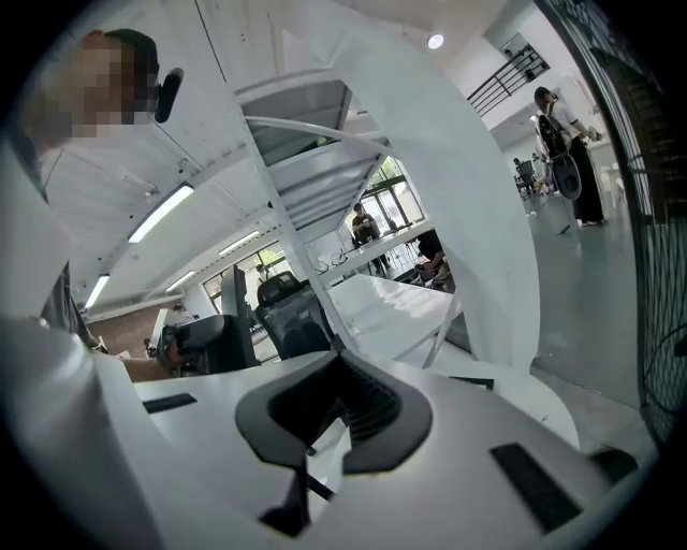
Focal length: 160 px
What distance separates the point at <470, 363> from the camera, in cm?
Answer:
32.9
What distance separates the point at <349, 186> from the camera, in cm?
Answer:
101.8
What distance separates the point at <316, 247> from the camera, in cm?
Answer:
383.3
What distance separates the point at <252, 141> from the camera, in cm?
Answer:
41.9
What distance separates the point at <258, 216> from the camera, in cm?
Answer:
341.1
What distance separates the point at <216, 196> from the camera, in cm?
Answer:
215.5
